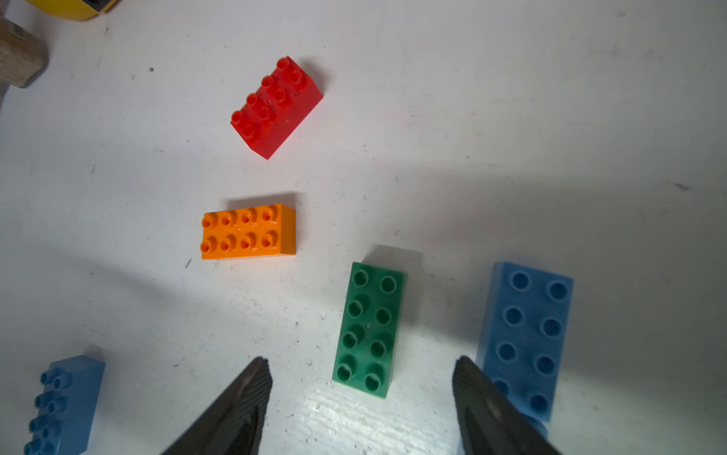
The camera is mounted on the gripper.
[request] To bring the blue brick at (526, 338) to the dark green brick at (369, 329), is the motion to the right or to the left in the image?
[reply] left
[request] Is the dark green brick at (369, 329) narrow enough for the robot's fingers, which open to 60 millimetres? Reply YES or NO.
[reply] YES
